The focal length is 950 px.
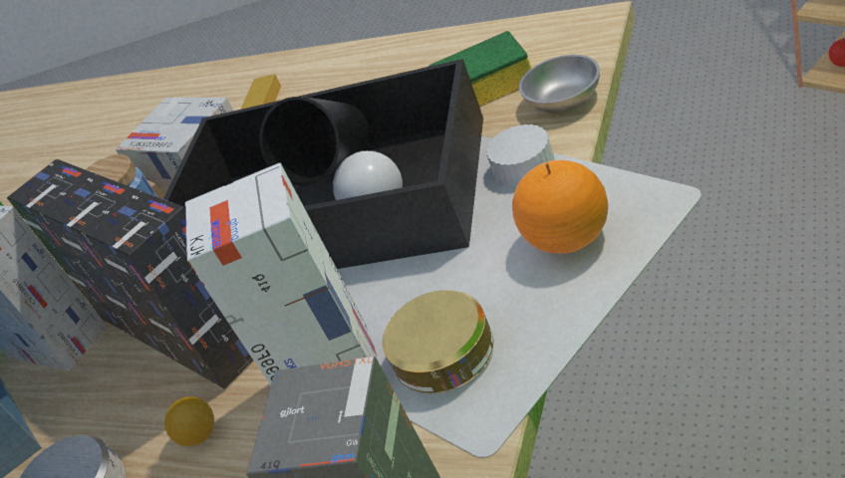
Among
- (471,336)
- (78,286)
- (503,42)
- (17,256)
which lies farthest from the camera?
(503,42)

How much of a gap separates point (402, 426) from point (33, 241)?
48.2cm

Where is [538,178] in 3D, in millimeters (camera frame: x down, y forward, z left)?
(-49, 774, -95)

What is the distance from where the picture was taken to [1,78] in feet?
12.826

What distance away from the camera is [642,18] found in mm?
2706

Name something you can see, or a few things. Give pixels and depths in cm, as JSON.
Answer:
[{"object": "ball", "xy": [189, 421], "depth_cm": 75.7}, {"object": "cap", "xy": [518, 152], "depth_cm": 88.5}]

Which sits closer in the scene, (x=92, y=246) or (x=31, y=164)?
(x=92, y=246)

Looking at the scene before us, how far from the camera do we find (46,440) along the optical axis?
0.847 metres

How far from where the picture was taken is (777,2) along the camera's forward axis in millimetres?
2545

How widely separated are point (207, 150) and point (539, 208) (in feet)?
1.397

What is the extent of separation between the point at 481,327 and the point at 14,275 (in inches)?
16.99

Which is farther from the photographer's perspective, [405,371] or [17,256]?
[17,256]

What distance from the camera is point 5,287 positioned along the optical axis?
844 millimetres

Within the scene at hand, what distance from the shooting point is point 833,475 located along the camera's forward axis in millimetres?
1516

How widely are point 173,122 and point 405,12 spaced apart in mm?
2227

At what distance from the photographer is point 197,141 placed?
3.309 ft

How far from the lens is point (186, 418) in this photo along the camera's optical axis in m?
0.757

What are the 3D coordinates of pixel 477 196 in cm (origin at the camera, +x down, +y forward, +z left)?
(-4.0, 90.3, -5.3)
